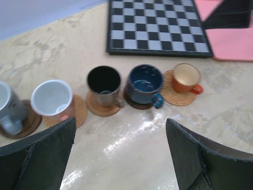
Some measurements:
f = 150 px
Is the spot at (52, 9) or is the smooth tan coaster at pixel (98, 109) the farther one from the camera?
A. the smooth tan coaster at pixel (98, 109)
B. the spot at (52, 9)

B

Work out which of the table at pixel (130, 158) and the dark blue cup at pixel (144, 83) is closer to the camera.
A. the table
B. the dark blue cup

A

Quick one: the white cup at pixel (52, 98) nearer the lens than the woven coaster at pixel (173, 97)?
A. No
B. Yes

B

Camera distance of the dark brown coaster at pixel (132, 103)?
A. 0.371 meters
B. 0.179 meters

A

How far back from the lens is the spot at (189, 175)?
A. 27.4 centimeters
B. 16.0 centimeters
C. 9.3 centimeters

C

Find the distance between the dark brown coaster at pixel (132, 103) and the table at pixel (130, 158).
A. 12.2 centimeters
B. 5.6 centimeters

A

